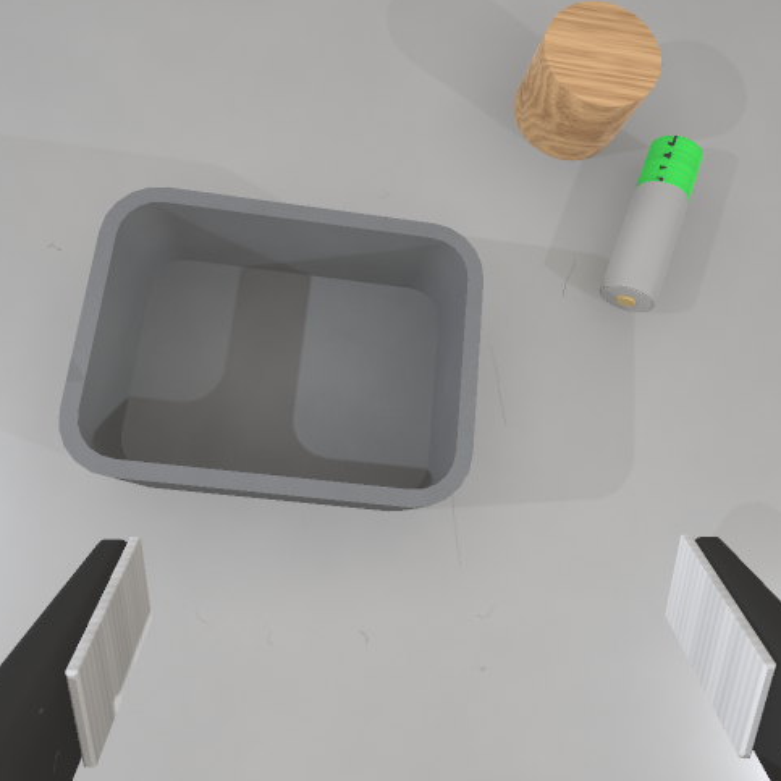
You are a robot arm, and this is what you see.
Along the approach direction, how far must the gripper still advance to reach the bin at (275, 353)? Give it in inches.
Looks like 5.6 in.
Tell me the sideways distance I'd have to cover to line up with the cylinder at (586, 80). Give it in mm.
Roughly 73 mm to the right.
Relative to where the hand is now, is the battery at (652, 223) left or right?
The battery at (652, 223)? right.
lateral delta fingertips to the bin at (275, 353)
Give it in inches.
It's 1.6 in to the left.
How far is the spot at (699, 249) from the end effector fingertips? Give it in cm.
It's 22.5 cm.
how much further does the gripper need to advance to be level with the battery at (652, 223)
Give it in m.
It's 0.166 m.
